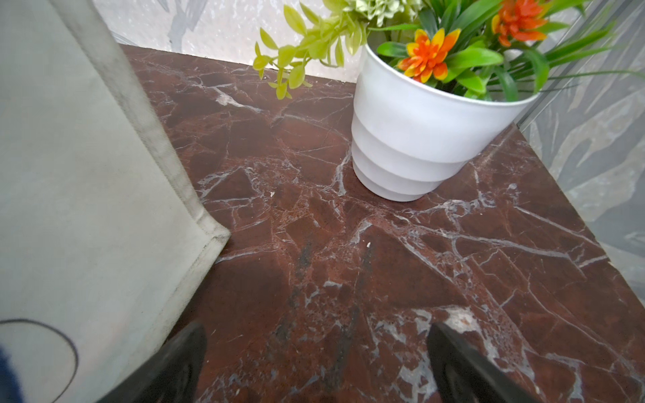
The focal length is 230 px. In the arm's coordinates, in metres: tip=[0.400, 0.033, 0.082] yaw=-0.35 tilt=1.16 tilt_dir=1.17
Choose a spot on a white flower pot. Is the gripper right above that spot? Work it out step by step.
White flower pot: at (420, 129)
Going straight down, the gripper lands at: (304, 359)
Offset right in the image ~ 0.069 m
Offset up in the image ~ 0.116 m
Image right, in the arm's axes = (cos(yaw), sin(yaw)) = (cos(-0.35), sin(-0.35)) = (0.939, -0.343)
Image up, in the arm's axes = (-sin(yaw), cos(yaw)) = (0.343, 0.939)
Move = offset right * image right + offset up * image up = 0.069 * (0.939, -0.343) + 0.116 * (0.343, 0.939) = (0.105, 0.085) m
Target = tip + move = (0.400, 0.033) + (0.105, 0.085) = (0.505, 0.118) m
Distance to move = sqrt(0.105**2 + 0.085**2) = 0.135 m
Lined up (within 0.02 m)? 0.135 >= 0.02, so no
